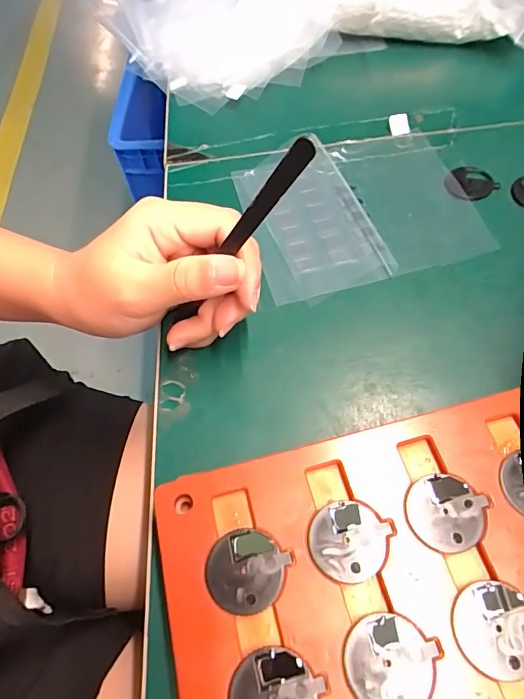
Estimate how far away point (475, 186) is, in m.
0.295
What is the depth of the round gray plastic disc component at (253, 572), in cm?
16.8
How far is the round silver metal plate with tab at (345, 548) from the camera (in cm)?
17.1
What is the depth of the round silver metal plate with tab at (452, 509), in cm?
17.5
